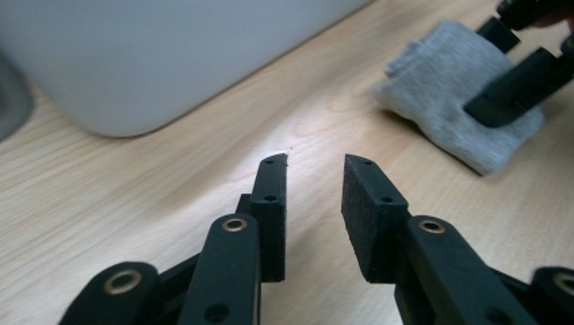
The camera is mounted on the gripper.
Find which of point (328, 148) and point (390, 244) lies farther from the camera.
point (328, 148)
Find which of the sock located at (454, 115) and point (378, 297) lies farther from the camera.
the sock located at (454, 115)
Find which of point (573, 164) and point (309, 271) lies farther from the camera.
point (573, 164)
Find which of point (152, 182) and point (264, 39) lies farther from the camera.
point (264, 39)
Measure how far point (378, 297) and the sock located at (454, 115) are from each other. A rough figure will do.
approx. 10 cm
